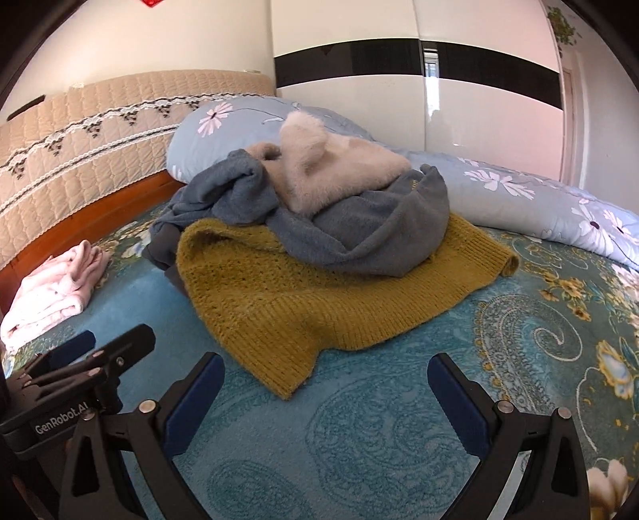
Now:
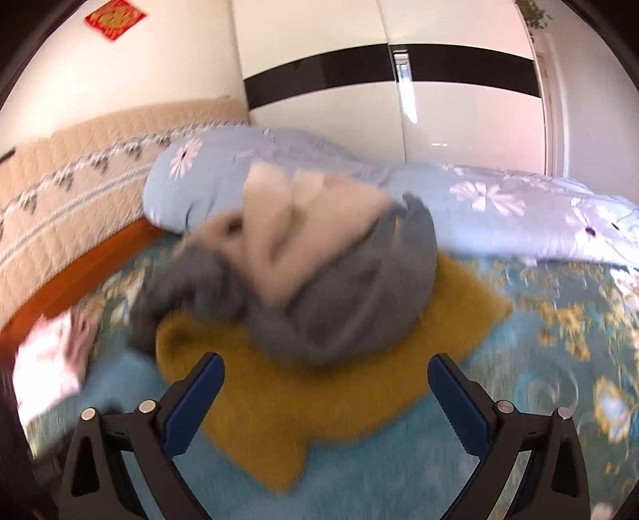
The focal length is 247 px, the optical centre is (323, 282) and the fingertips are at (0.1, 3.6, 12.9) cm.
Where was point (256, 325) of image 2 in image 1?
[284, 224]
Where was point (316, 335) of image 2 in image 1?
[339, 242]
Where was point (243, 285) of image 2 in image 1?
[280, 191]
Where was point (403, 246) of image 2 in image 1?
[419, 196]
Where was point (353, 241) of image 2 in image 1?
[375, 186]
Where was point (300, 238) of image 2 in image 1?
[330, 168]
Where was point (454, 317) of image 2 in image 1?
[463, 262]
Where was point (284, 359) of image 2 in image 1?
[307, 256]
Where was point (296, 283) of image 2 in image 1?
[326, 196]
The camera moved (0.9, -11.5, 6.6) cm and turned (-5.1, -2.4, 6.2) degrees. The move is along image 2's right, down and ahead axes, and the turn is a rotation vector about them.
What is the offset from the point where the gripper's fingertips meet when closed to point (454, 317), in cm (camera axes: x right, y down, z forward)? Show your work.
Same point in image 1: (463, 262)
Lens distortion: too large to triangulate
Depth by eye ≈ 26.6 cm
Right of the camera ≈ 15.8 cm
Down from the camera ≈ 4.3 cm
From the fingertips = (right, down, depth) - fingertips = (15.8, 4.3, 26.6) - (0.1, 3.6, 12.9) = (15.7, 0.7, 13.7) cm
If I closed now, would that point be between the fingertips? no
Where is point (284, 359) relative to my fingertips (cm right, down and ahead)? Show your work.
Same point in image 1: (307, 256)
Lens distortion: small
Without the rotation = (307, 256) rotated by (5.1, 2.4, -6.2) degrees = (313, 235)
Shift in y = 235 - 359 = -124 px
Pixels from centre = 235 - 282 = -47 px
Depth = (focal length × move down - pixels from centre × move ahead) / shift = (247 × (-11.5) - (-47) × 6.6) / (-124) = (-2840.5 - (-310.2)) / (-124) = -2530.3 / (-124) = 20.4 cm
Right of the camera ≈ -3.4 cm
Down from the camera ≈ 6.7 cm
From the fingertips = (right, down, depth) - fingertips = (-3.4, 6.7, 20.4) - (0.1, 3.6, 12.9) = (-3.5, 3.1, 7.5) cm
If I closed now, would that point be between the fingertips? no
